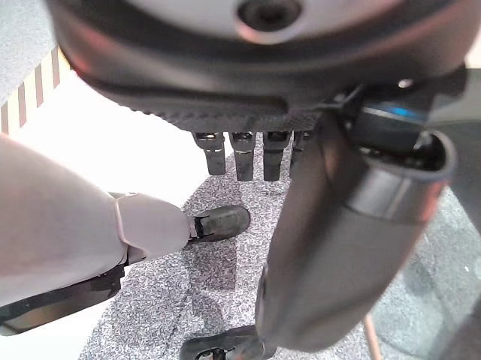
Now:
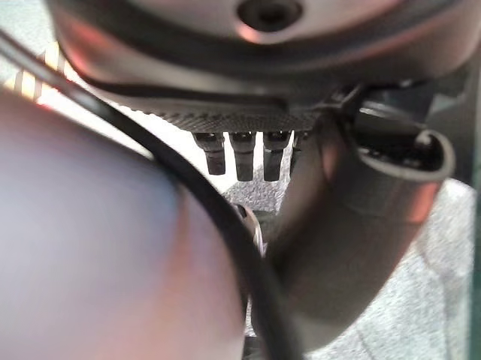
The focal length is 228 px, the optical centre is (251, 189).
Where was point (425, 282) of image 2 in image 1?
hidden
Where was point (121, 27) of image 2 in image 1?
on the gripper
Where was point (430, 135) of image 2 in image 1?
on the gripper
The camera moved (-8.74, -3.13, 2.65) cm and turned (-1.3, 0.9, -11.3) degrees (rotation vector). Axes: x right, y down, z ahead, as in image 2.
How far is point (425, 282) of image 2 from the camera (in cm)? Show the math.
In image 1: hidden, so can't triangulate
Estimated depth ≈ 50.6 cm
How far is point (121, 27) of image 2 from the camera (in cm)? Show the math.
In image 1: it moves with the camera, so can't triangulate
Estimated depth ≈ 4.5 cm
